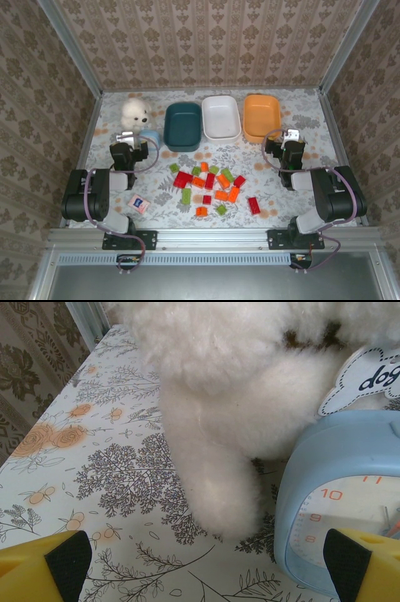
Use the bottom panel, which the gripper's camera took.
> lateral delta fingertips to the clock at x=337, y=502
5.0 cm to the right
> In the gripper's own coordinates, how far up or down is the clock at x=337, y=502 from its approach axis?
1.4 cm up
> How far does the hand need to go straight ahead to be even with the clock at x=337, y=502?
0.5 cm
